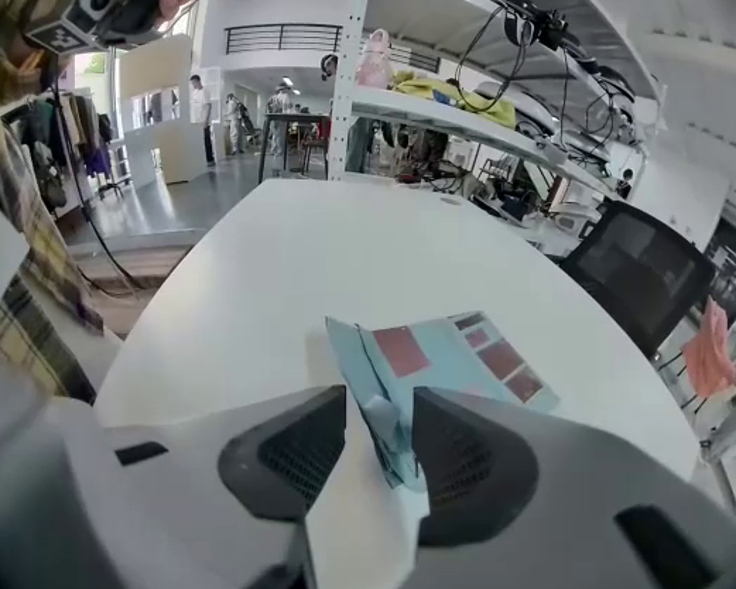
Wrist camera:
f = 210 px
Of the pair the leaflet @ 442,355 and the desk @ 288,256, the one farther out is the desk.
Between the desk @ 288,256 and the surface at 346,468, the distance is two hundred eighteen millimetres.
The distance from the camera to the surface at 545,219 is one thousand two hundred fifty-four millimetres.
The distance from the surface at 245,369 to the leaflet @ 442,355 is one hundred forty-five millimetres.
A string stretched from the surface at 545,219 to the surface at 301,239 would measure one thousand seven hundred ninety-three millimetres.
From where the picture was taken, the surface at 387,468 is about ninety-four millimetres away.
